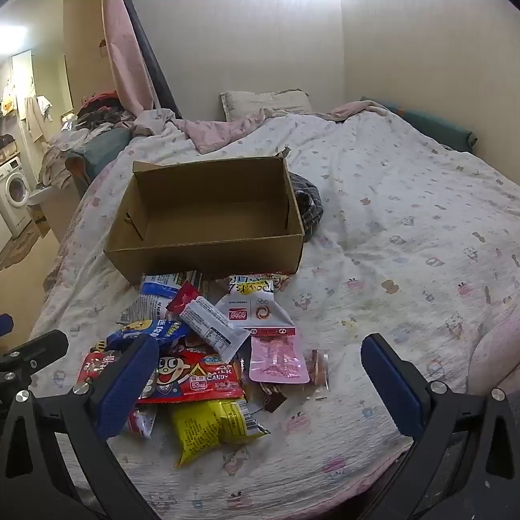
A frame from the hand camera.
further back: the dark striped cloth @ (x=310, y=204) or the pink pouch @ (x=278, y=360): dark striped cloth
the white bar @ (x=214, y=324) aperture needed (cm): 3.6
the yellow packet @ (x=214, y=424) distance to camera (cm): 17.2
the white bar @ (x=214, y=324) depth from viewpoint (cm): 25.9
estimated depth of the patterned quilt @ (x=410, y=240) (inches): 14.2
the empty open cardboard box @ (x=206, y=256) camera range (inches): 12.9
